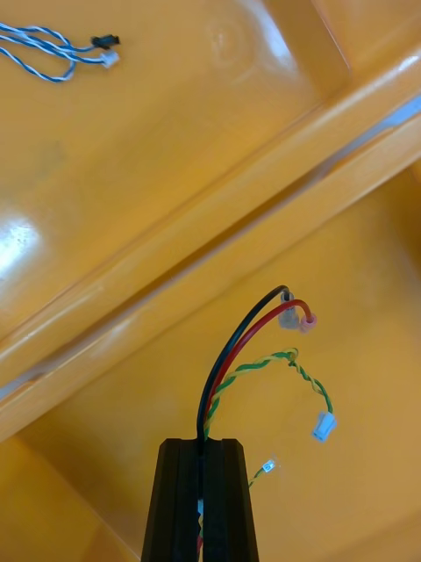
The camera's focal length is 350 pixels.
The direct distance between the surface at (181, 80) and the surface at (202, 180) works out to 5 cm.
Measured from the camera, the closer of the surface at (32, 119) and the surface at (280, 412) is the surface at (32, 119).
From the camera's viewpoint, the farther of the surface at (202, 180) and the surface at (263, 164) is the surface at (202, 180).
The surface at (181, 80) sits 18 cm from the camera.
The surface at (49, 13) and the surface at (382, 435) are 32 cm apart.
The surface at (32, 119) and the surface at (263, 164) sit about 14 cm from each other.
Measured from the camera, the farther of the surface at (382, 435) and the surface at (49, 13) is the surface at (382, 435).
